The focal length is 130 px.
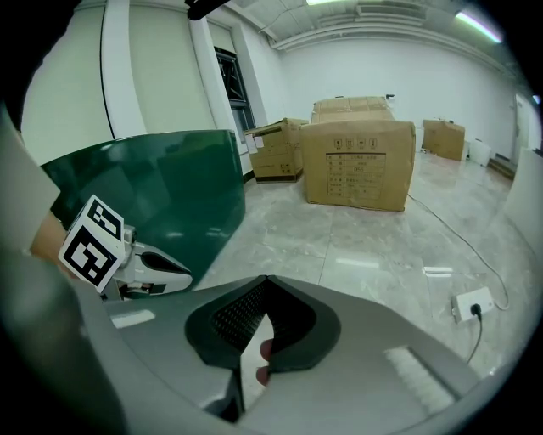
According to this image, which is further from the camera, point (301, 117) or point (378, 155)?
point (301, 117)

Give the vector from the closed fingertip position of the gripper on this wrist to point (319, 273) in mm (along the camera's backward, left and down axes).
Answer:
(-297, -178, 150)

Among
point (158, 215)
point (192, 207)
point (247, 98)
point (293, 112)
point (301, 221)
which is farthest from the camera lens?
point (293, 112)

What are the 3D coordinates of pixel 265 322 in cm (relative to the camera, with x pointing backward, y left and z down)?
(-31.2, 1.1, 31.4)

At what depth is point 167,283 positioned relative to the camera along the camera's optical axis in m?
0.144

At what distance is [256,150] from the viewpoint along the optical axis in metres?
1.099

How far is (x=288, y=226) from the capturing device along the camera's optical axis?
653mm

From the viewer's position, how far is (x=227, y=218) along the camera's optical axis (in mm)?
629

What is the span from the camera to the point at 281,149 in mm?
980

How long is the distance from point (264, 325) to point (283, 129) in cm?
112.5

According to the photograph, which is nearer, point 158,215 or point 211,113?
point 158,215

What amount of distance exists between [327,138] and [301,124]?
755mm

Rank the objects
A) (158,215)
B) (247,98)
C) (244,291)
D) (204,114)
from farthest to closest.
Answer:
(247,98), (204,114), (158,215), (244,291)

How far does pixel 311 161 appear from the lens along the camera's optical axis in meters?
0.608

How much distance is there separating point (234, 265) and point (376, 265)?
549 millimetres

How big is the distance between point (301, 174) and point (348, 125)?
0.743m

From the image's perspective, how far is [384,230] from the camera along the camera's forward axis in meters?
0.457

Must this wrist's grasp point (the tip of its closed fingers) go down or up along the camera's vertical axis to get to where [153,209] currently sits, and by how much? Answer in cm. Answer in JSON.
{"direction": "up", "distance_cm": 6.8}

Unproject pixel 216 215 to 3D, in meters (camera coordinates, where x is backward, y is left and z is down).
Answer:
(-0.543, 0.233, 0.001)

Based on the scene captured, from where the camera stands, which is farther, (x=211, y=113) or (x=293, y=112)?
(x=293, y=112)

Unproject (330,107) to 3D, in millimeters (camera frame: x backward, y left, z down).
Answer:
(-687, -421, -745)

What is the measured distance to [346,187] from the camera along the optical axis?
0.593m

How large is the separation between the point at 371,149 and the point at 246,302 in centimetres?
67.0

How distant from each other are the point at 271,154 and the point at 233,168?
0.559 meters

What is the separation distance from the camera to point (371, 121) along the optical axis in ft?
1.226

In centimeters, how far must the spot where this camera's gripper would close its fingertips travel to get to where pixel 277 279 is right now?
1.6

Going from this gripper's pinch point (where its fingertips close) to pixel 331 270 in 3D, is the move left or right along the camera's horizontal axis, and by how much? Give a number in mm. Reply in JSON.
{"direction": "right", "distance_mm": 221}
